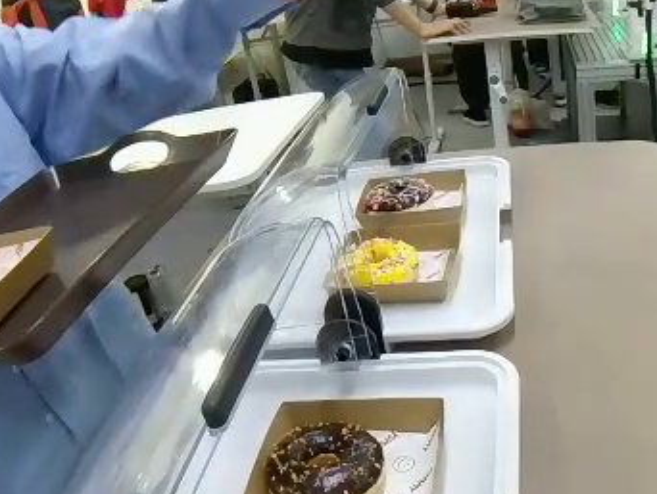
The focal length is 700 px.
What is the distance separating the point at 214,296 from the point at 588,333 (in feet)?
1.221

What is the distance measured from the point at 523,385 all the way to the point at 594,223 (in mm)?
327

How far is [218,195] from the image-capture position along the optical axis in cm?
138.1

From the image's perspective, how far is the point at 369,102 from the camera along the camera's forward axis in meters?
0.756

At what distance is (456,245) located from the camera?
0.818 meters

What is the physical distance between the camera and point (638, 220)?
81.8cm

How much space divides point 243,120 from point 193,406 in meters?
1.363

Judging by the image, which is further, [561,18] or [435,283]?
[561,18]

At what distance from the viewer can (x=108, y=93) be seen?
70.6 centimetres

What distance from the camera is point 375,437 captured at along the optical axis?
0.558 metres

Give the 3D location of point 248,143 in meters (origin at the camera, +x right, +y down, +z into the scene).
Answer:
(-0.169, -0.218, 1.453)

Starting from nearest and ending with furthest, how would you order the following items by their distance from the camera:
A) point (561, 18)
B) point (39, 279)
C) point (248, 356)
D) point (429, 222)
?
point (248, 356) → point (39, 279) → point (429, 222) → point (561, 18)

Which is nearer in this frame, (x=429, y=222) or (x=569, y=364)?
(x=569, y=364)

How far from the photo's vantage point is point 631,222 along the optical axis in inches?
32.12

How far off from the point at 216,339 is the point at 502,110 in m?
2.046

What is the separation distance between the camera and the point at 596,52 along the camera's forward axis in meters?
2.266

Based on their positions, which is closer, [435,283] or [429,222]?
[435,283]

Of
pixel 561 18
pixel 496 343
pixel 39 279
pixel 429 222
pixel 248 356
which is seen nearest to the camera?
pixel 248 356

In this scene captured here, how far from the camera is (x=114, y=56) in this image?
692mm

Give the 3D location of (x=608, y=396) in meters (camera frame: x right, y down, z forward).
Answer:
(0.238, 0.126, 0.552)

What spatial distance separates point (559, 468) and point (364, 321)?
0.721ft

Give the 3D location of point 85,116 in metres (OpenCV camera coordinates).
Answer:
(-0.262, -0.143, 0.715)

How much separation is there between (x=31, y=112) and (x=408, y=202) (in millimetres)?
479
